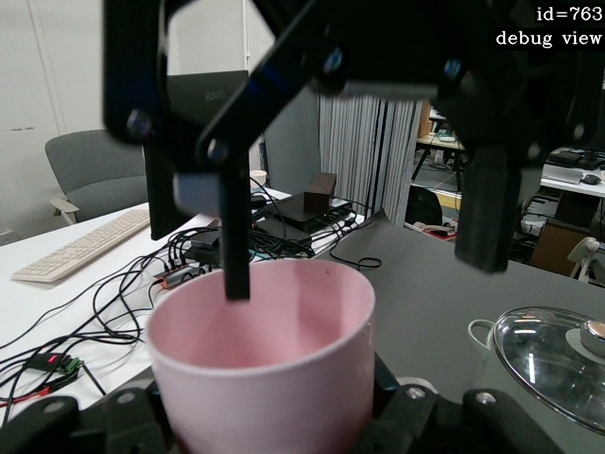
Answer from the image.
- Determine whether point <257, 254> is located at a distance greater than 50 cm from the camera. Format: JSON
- {"answer": true}
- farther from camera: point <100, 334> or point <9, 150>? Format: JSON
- {"answer": "point <9, 150>"}
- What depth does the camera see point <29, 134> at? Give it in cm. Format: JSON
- {"answer_cm": 188.9}
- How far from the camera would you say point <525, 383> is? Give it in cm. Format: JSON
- {"answer_cm": 45.9}
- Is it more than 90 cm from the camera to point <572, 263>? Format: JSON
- {"answer": true}
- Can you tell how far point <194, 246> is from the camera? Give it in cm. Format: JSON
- {"answer_cm": 96.8}
